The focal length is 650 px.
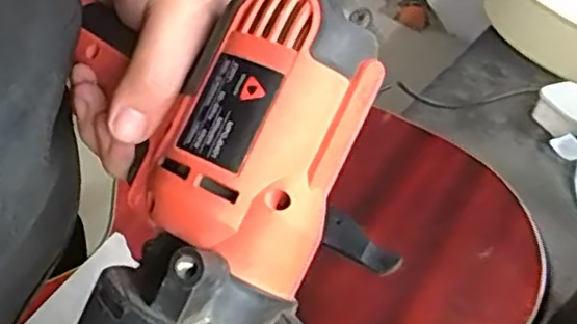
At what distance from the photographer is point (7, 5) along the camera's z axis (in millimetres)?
215

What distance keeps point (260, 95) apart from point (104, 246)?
0.30 meters

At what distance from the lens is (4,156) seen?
25.8 centimetres

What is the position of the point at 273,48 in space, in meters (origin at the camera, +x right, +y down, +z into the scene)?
(-0.007, -0.047, 0.268)

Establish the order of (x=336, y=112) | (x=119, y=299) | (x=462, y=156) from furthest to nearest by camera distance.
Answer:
(x=462, y=156) → (x=336, y=112) → (x=119, y=299)

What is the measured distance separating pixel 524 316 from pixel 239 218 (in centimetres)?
34.6

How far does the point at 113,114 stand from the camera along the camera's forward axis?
0.29 metres

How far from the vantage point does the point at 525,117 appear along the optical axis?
0.97m

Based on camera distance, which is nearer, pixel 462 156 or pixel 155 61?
pixel 155 61

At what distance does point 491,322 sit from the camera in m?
0.53

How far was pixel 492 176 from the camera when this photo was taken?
64.6 cm

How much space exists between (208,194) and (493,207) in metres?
0.41

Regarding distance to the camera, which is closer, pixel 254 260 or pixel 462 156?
pixel 254 260

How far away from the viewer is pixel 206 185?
10.47 inches

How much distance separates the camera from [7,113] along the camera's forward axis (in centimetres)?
26.3

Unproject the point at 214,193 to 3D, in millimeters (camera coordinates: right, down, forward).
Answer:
(-31, 13, 264)

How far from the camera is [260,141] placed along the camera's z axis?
0.26 metres

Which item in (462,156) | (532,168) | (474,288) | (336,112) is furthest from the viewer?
(532,168)

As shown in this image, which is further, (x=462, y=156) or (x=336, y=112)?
(x=462, y=156)

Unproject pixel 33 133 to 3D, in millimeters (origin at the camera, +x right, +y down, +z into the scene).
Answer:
(-111, -12, 270)

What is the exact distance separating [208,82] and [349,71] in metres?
0.06

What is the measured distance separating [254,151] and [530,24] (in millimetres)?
945
